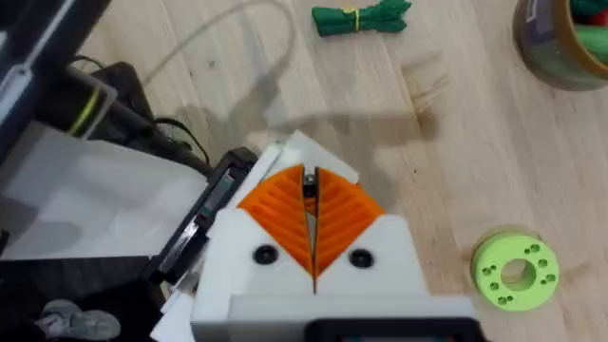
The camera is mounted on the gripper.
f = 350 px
distance from the bucket at 556,51 to the small dark screw at 309,183: 29.0 centimeters
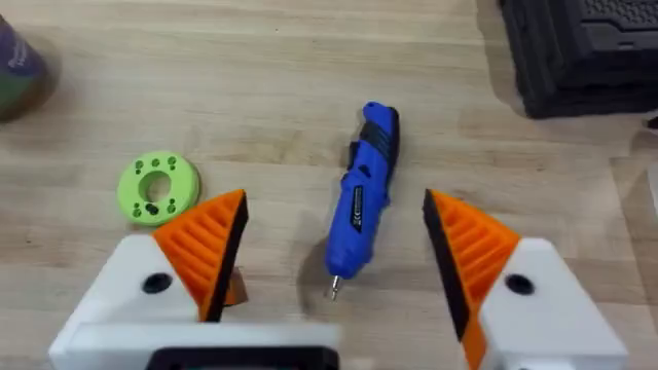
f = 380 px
distance from the spot at pixel 632,112 to the bright blue pen-like screwdriver at 360,212: 36.9 centimeters
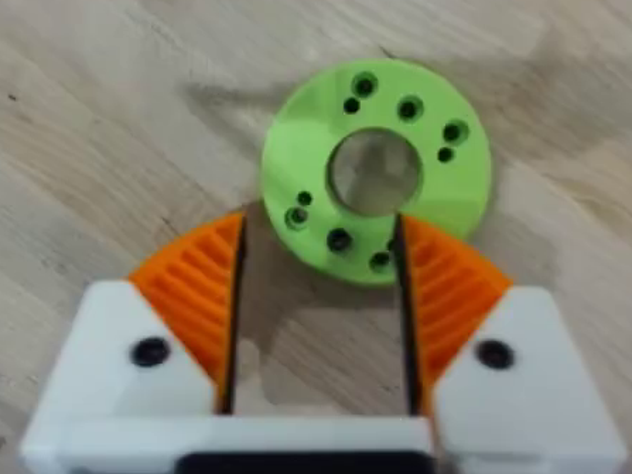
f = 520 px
distance from the spot at pixel 296,345 to the spot at pixel 437,29: 15.0 centimeters
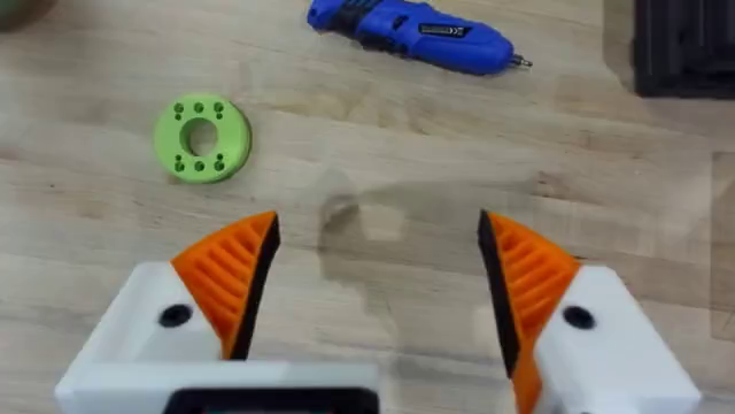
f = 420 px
distance from the blue screwdriver at 414,35 to the spot at pixel 316,352: 33.0 centimeters
